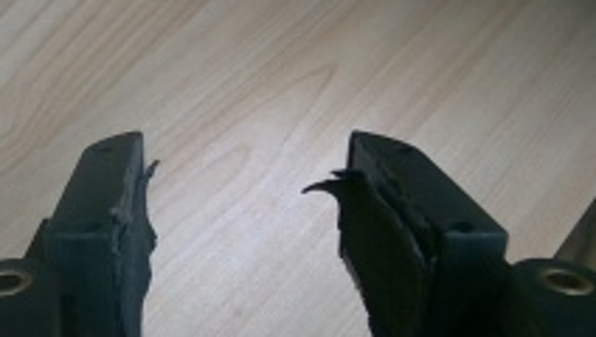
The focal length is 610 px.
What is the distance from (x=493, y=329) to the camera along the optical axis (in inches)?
3.27

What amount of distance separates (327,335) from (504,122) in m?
0.122

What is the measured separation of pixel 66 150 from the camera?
190 millimetres

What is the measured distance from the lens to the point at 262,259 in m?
0.217

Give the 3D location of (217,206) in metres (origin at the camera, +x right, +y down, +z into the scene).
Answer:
(-0.028, 0.013, 0.212)

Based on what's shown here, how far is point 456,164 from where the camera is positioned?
26.2cm

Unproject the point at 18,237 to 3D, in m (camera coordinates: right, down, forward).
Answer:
(-0.087, 0.022, 0.180)

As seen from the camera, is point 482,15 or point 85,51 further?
point 482,15

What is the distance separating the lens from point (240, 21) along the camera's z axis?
225 millimetres

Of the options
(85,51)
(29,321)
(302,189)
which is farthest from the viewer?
(302,189)

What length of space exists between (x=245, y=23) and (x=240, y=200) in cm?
6.5

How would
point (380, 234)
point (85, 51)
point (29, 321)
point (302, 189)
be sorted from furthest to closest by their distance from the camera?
1. point (302, 189)
2. point (85, 51)
3. point (380, 234)
4. point (29, 321)

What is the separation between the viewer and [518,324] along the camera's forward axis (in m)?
0.075

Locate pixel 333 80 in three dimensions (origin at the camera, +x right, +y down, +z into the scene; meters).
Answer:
(0.012, -0.034, 0.240)

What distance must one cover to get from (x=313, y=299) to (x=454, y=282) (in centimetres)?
14.7

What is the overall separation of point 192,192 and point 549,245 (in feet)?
0.528

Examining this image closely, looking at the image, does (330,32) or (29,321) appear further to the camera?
(330,32)

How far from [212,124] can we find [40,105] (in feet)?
0.193

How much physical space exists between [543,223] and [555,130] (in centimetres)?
4.2

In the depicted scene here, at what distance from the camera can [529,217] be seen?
0.276 meters

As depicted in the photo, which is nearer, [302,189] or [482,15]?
[302,189]

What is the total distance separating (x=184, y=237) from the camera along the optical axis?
0.672 ft

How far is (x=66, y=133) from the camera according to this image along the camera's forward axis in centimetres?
19.1
